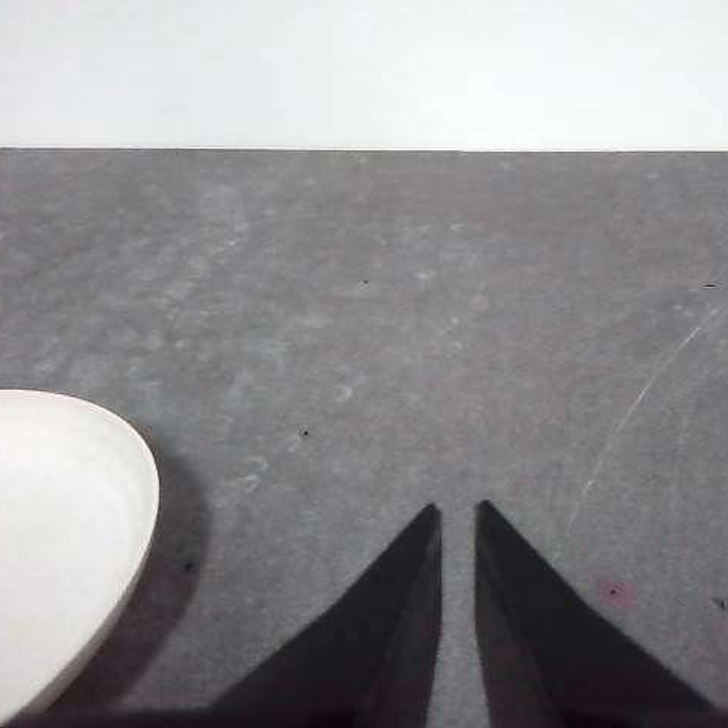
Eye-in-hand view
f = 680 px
To reach the white plate located at (59,486), the hand has to go left.
Along the gripper's pointing direction, the white plate located at (59,486) lies ahead of the fingertips by 5.9 in.
